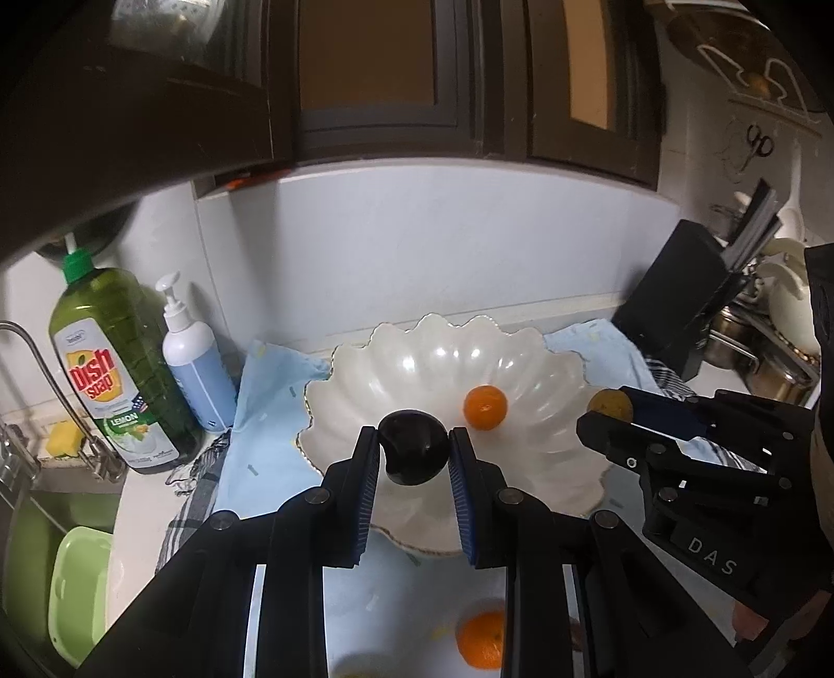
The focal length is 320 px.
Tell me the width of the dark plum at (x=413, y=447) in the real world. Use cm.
2.4 cm
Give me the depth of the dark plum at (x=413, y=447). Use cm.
11.0 cm
